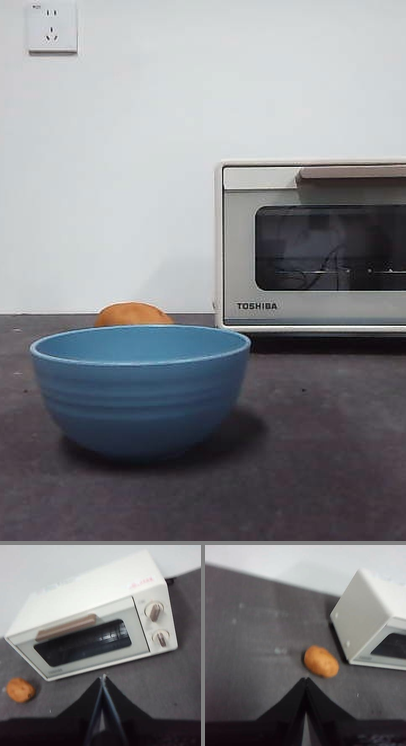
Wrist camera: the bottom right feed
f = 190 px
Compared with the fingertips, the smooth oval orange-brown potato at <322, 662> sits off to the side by 39 millimeters right.
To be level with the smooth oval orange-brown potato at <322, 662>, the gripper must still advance 306 millimeters.
